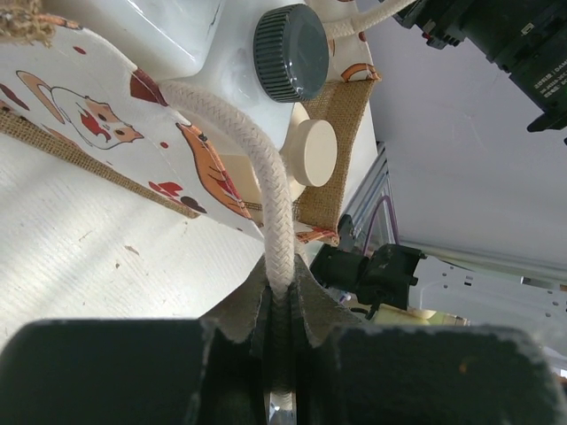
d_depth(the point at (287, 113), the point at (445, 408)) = 0.127 m
